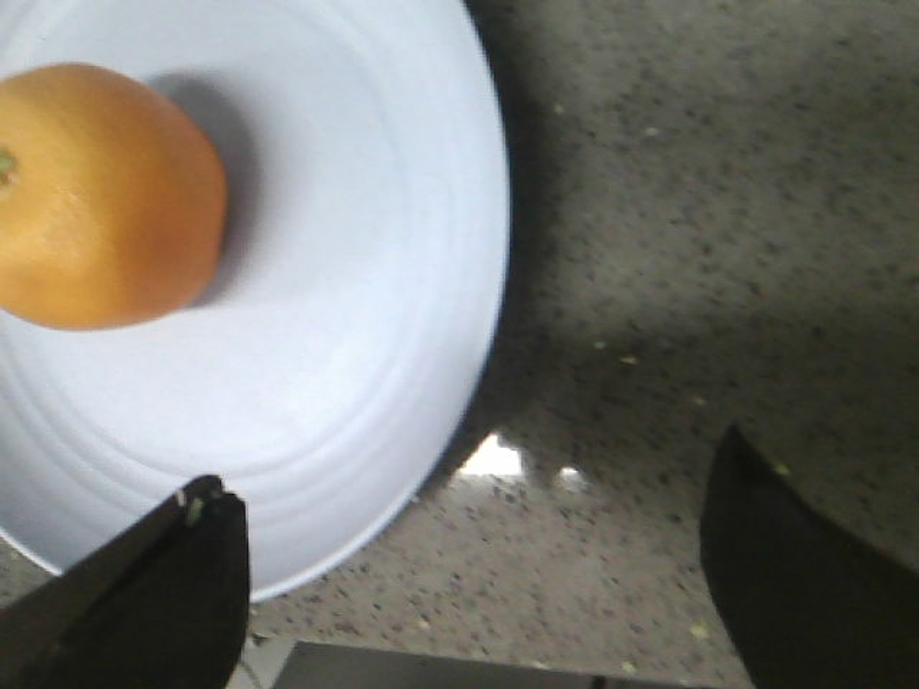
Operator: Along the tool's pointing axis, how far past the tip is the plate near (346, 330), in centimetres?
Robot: 10.7 cm
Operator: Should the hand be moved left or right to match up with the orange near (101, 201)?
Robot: left
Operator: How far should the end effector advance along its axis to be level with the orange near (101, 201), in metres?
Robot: 0.080 m
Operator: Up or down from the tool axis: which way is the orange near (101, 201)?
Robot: up
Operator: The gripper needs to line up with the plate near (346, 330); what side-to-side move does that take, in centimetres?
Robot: left: 3.7 cm
